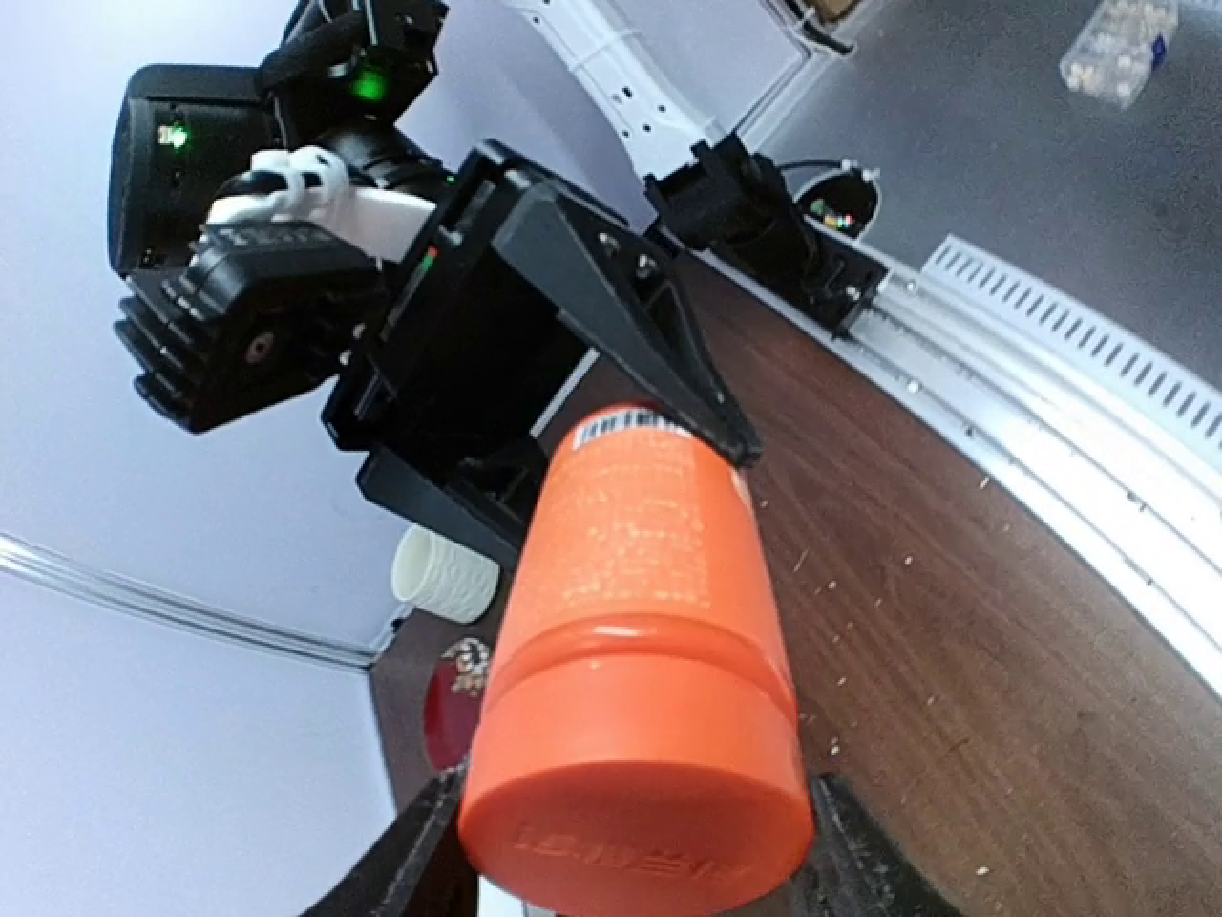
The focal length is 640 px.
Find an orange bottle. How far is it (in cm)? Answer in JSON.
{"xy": [638, 782], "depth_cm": 7.1}
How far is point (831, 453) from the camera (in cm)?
44.4
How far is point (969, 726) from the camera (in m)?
0.31
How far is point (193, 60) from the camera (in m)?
0.40
